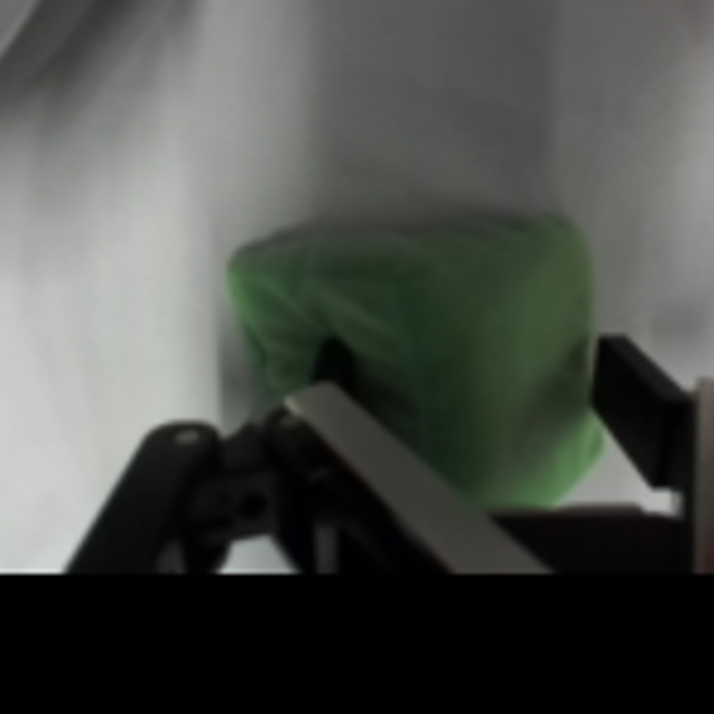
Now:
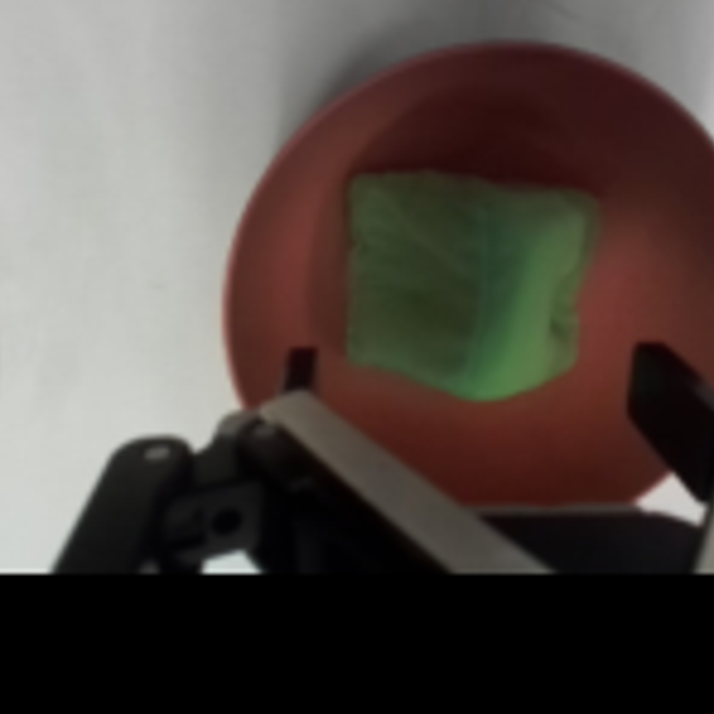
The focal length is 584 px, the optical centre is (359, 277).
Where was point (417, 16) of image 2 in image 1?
out of view
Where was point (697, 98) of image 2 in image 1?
out of view
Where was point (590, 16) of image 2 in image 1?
out of view
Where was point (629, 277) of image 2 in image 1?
out of view
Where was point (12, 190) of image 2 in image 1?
out of view
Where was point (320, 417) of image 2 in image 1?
on the gripper
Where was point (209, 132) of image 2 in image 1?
out of view
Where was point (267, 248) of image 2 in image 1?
out of view
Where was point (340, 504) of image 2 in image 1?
on the gripper
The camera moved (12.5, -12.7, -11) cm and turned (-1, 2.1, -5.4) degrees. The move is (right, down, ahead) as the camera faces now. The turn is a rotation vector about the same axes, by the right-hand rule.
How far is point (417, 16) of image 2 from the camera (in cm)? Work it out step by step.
Match in image 1: out of view, so can't triangulate
Depth ≈ 22.0 cm
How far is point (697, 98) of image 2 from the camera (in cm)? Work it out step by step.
Match in image 1: out of view, so can't triangulate
Depth ≈ 23.3 cm
